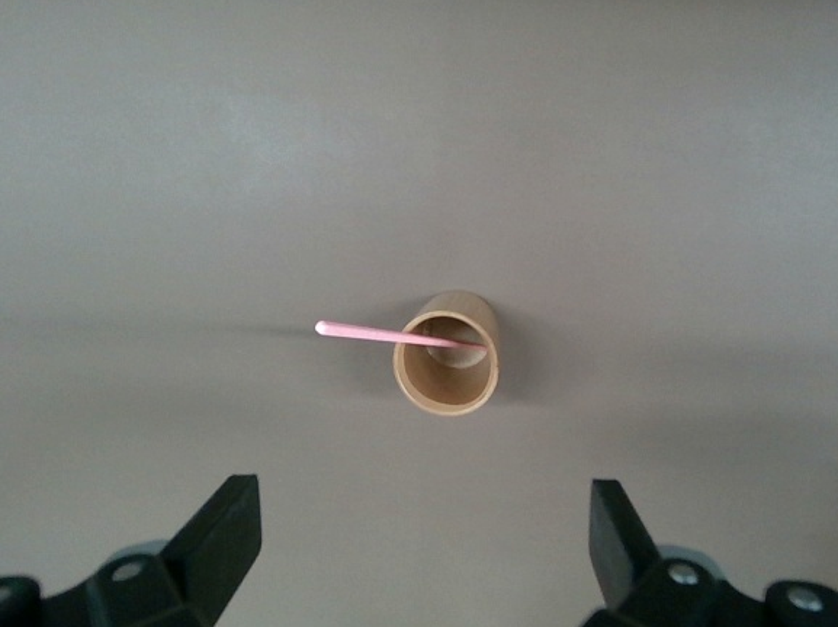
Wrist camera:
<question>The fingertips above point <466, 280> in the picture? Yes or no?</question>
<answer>No</answer>
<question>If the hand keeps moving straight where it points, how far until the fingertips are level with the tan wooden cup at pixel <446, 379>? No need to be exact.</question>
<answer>13 inches</answer>
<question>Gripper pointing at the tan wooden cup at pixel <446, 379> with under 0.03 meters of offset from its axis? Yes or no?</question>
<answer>No</answer>
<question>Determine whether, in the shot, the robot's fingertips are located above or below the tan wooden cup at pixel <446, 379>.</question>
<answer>Below</answer>
